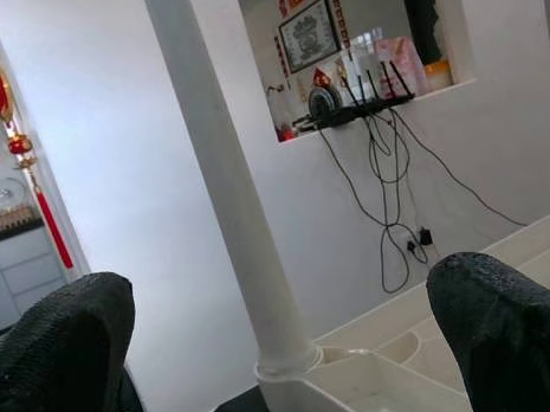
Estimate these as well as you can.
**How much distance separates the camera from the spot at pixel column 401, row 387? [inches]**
13

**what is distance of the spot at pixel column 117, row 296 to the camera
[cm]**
9

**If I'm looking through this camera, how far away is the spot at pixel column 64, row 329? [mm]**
70

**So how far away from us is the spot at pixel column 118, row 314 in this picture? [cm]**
9

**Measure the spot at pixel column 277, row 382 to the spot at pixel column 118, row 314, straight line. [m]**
0.29

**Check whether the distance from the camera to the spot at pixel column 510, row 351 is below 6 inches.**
Yep.

